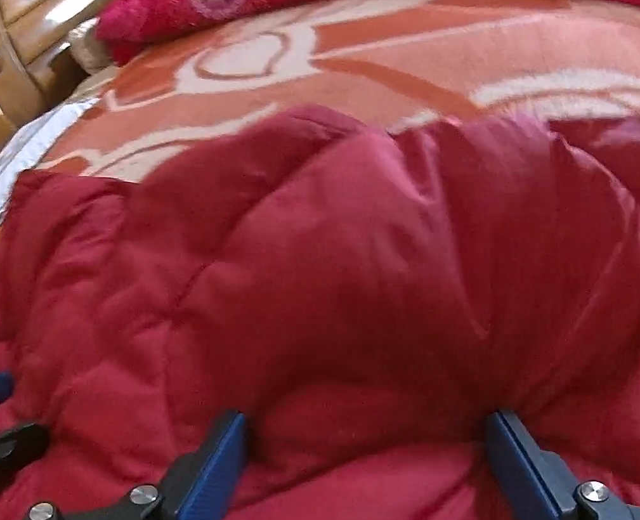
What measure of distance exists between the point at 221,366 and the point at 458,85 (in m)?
0.348

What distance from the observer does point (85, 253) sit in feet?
0.557

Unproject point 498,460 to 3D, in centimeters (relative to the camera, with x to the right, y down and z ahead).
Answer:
(4.6, 5.2, 8.4)

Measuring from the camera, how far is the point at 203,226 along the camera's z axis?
140 millimetres

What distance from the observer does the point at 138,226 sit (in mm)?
155

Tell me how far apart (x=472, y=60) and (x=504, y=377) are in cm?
39.7

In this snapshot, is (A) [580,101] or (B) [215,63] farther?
(B) [215,63]

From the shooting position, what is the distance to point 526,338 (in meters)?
0.093

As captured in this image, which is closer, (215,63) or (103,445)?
(103,445)

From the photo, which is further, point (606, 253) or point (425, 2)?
point (425, 2)

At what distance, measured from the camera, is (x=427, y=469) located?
3.56 inches

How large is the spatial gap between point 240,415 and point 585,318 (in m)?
0.102

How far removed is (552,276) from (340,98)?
33.1 cm

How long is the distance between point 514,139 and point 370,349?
0.271 ft

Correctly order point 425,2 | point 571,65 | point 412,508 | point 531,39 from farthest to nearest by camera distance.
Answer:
point 425,2 > point 531,39 > point 571,65 > point 412,508

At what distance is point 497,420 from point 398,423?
27 mm

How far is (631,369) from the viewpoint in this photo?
0.084 m

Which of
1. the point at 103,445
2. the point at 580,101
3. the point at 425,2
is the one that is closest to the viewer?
the point at 103,445

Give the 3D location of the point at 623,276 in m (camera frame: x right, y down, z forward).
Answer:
(0.087, 0.002, 0.088)

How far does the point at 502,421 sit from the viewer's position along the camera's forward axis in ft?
0.291

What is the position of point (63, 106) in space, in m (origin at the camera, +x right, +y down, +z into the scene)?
(-0.594, -0.369, 0.708)

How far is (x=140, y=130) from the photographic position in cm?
51.1

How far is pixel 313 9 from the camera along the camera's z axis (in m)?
0.698
